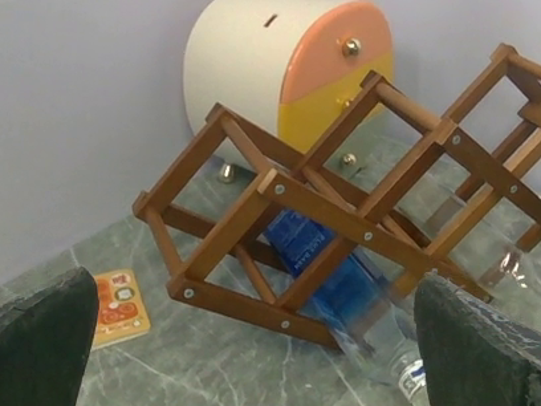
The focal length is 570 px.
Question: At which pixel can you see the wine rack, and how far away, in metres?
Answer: (267, 178), 0.406 m

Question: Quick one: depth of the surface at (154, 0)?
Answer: ~0.681 m.

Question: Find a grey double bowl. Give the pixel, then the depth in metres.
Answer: No grey double bowl in this image.

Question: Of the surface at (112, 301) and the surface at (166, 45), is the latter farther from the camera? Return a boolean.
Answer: True

